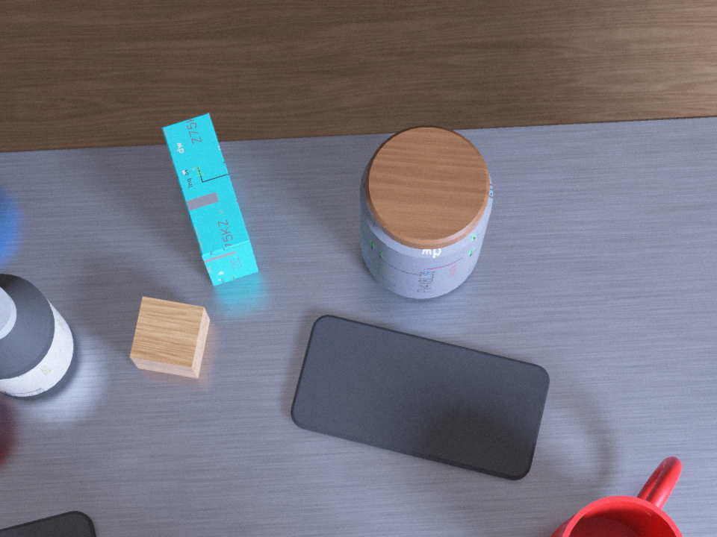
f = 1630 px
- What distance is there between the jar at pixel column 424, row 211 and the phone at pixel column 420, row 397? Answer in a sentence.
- Measured point to point, the jar at pixel column 424, row 211 and the phone at pixel column 420, row 397 are 0.144 m apart.
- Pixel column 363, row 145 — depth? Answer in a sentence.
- In this image, the depth of pixel column 363, row 145 is roughly 1.021 m.
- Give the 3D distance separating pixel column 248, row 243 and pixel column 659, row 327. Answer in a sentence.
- A string stretched from pixel column 248, row 243 to pixel column 659, row 327 would measure 0.258 m.
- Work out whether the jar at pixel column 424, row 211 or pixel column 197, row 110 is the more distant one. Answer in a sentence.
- Of the jar at pixel column 424, row 211 and pixel column 197, row 110, the one farther from the camera is pixel column 197, row 110.
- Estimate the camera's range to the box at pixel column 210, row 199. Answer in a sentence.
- By my estimate, the box at pixel column 210, row 199 is 0.936 m from the camera.
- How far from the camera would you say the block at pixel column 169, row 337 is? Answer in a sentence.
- The block at pixel column 169, row 337 has a depth from the camera of 0.955 m.
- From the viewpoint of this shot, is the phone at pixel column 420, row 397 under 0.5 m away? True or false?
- False.
